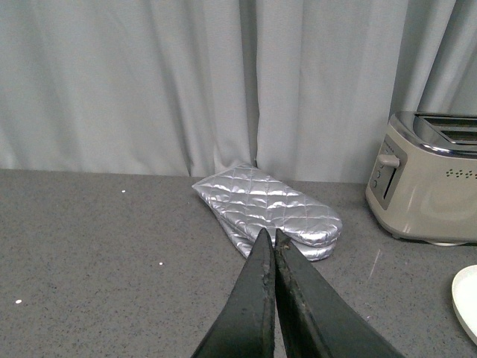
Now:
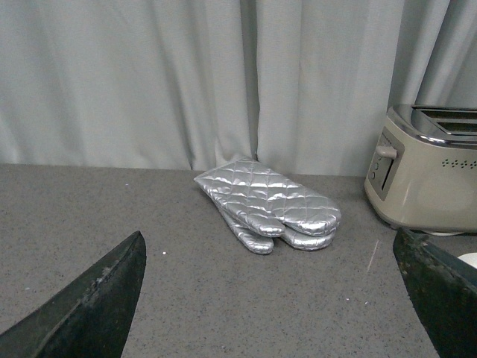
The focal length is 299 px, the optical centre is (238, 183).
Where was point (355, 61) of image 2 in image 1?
[356, 67]
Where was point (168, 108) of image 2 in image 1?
[165, 114]
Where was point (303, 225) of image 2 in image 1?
[304, 235]
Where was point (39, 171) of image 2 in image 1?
[35, 176]
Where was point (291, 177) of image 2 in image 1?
[291, 184]
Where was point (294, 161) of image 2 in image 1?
[294, 168]
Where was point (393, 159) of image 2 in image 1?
[395, 168]
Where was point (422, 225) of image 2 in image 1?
[426, 235]
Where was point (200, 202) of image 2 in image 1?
[198, 210]
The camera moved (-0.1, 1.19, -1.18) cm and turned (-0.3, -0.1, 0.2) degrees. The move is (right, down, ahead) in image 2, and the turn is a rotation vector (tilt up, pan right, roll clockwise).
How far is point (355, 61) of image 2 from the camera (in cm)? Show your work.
In image 1: (356, 67)
Lens distortion: small
With the camera's turn undone = (356, 67) rotated by (0.3, 0.1, -0.2) degrees = (356, 65)
Disparity in y = 65 - 61 = 4 px, too small to triangulate
Estimated depth ≈ 54.6 cm
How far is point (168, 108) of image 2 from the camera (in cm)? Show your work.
In image 1: (165, 114)
Lens distortion: small
With the camera's turn undone = (165, 114) rotated by (0.3, 0.1, -0.2) degrees = (165, 113)
Disparity in y = 113 - 108 = 5 px, too small to triangulate
Estimated depth ≈ 60.9 cm
